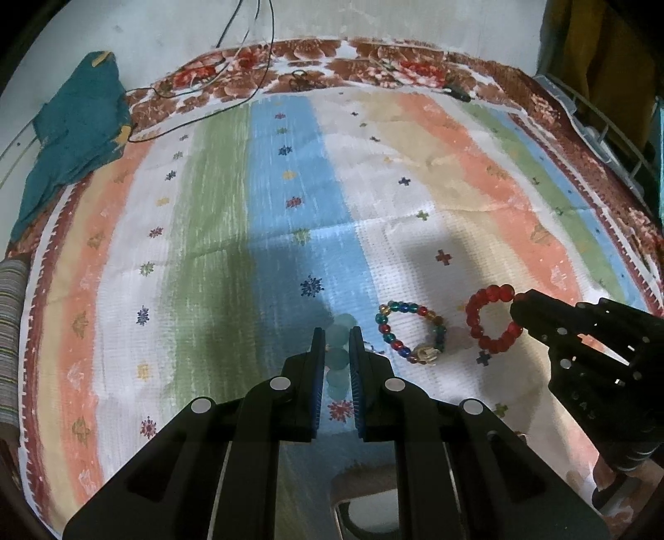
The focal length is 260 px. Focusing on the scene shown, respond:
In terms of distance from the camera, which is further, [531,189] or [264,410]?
[531,189]

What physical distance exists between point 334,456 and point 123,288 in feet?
0.951

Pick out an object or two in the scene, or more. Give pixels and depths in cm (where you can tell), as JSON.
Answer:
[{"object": "multicoloured bead bracelet", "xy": [409, 332]}, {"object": "striped cloth", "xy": [374, 166], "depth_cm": 33.0}, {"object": "teal cloth", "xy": [79, 125]}, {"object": "pale blue bead bracelet", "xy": [338, 359]}, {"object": "wire rack", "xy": [614, 137]}]

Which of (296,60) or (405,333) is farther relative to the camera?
(296,60)

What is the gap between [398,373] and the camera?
20.6 cm

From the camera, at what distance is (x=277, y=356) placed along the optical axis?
21.0 cm

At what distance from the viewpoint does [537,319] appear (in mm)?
123

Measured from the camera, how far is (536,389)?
0.186 m

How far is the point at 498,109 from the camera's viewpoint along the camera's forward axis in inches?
21.07

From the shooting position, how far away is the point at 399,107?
17.50 inches

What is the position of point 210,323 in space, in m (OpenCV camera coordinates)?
(-0.119, 0.047, 0.218)

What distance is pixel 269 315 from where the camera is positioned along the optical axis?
0.748 feet

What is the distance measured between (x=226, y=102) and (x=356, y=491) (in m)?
0.698

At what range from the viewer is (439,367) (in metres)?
0.208

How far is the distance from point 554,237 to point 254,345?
1.452 ft

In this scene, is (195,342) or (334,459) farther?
(195,342)

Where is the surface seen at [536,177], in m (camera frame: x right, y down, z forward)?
(0.411, -0.197, 0.377)

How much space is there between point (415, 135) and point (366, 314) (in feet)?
1.117
